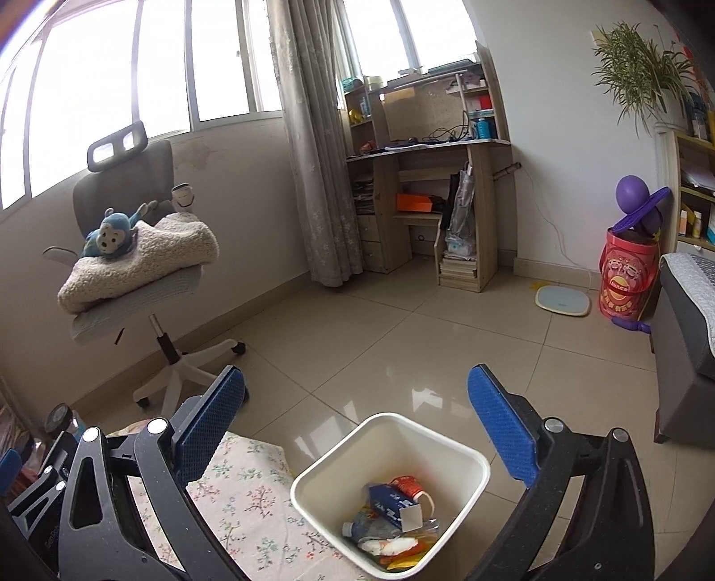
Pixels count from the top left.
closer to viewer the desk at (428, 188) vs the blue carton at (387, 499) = The blue carton
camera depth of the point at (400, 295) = 1396 millimeters
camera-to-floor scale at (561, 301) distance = 998 millimeters
